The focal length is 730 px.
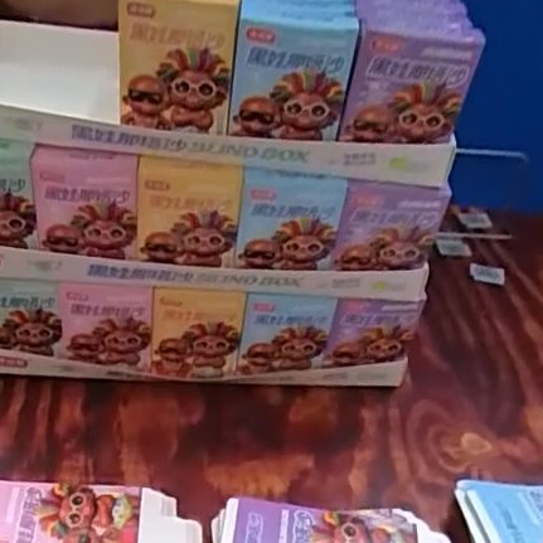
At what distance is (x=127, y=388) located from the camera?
556mm

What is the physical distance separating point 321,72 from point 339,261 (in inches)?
5.19

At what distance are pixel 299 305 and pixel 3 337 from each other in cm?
21.8

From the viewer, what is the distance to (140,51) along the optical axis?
424mm

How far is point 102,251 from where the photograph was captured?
48.7cm

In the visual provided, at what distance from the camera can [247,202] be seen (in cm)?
46.7

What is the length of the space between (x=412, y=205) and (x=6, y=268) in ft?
0.894

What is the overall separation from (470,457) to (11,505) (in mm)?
329

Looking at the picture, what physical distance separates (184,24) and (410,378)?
1.088 ft

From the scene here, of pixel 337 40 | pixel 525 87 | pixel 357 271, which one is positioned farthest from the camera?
pixel 525 87

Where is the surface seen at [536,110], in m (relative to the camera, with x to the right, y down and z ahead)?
(0.253, -0.154, 0.734)

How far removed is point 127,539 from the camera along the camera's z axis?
443mm

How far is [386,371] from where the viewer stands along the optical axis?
58.0 cm

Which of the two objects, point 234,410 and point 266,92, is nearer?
point 266,92

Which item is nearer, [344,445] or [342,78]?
[342,78]

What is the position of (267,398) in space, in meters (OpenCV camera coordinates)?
(-0.003, 0.101, 0.574)

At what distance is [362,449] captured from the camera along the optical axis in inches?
21.18

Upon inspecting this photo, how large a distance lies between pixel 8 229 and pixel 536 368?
1.478ft

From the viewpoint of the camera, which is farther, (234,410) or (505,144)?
(505,144)

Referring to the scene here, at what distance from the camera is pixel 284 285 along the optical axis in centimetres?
51.1

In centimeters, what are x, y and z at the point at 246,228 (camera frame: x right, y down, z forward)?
(-1.7, -2.8, 47.9)

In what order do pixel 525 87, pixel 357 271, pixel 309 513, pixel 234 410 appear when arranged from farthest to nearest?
pixel 525 87
pixel 234 410
pixel 357 271
pixel 309 513

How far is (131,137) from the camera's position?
44.4 centimetres
